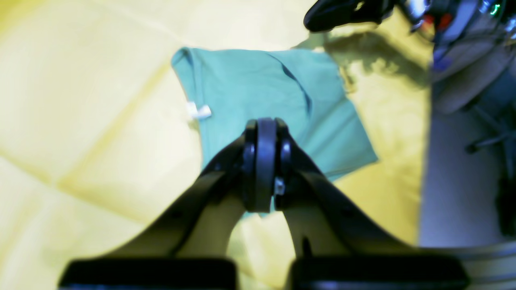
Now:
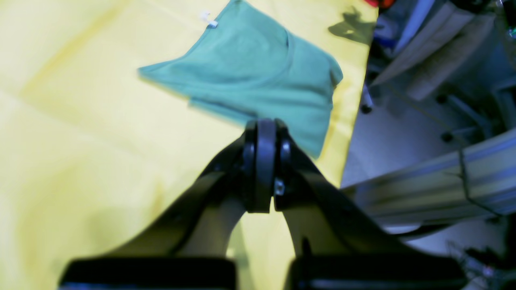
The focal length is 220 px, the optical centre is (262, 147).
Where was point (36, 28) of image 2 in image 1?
[75, 109]
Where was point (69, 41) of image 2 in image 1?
[113, 121]
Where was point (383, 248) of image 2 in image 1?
on the gripper
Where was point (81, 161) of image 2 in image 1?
hidden
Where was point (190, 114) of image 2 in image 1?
hidden
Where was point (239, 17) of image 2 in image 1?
[289, 65]
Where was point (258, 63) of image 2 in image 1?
[316, 120]
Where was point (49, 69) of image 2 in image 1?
[94, 162]
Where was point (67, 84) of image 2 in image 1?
[116, 179]
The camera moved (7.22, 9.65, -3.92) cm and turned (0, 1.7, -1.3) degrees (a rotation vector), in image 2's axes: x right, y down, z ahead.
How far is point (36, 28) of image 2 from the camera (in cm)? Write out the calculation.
Same point in image 1: (75, 109)
Lens distortion: too large to triangulate
Estimated depth ≈ 24.8 cm
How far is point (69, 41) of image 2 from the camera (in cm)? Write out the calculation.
Same point in image 1: (113, 121)
Lens distortion: small
With the camera's turn undone = (113, 121) rotated by (0, -1.7, 1.3) degrees = (104, 117)
Disparity in y = 117 - 41 = 76 px
Pixels from centre = 117 - 147 = -30 px
Depth = (focal length × move down - pixels from centre × move ahead) / disparity = (220 × 9.65 - (-30) × (-3.92)) / 76 = (2123 - 117.6) / 76 = 2005.4 / 76 = 26.4 cm
